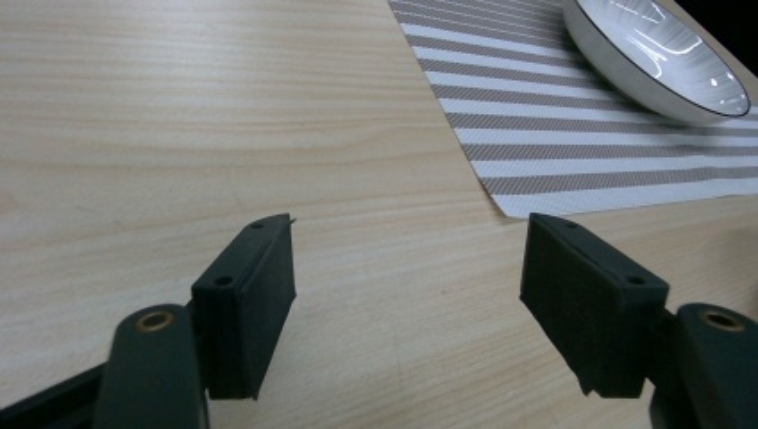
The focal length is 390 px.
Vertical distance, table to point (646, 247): 0.0 centimetres
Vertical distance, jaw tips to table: 3.8 centimetres
